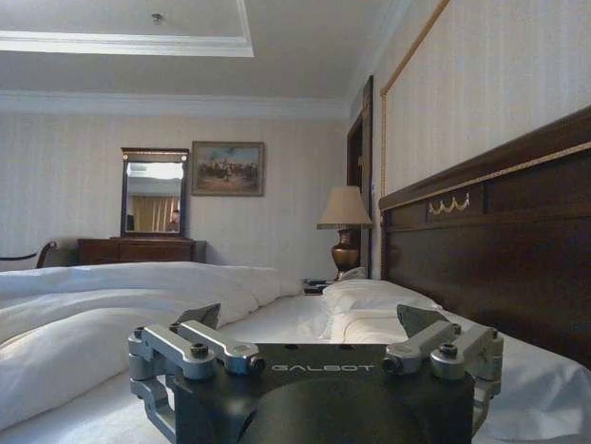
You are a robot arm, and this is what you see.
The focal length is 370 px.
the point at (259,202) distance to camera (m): 4.06
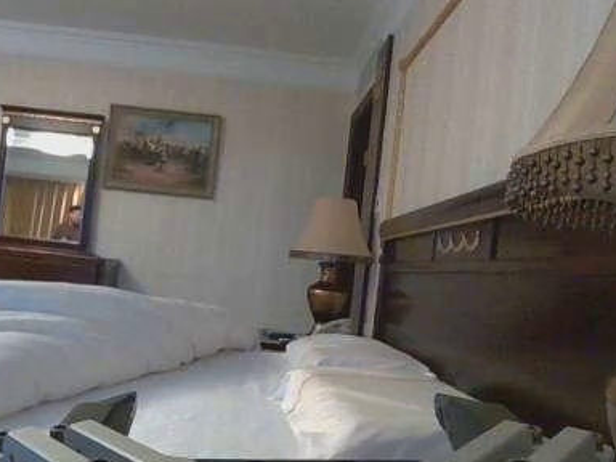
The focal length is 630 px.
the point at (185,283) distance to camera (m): 4.36
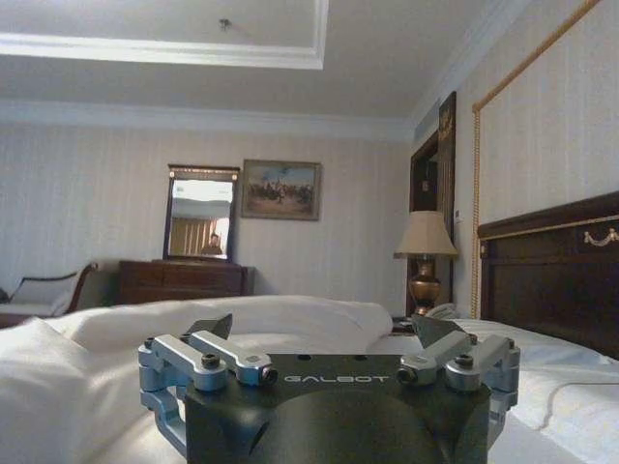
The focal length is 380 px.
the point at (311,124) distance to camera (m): 3.91
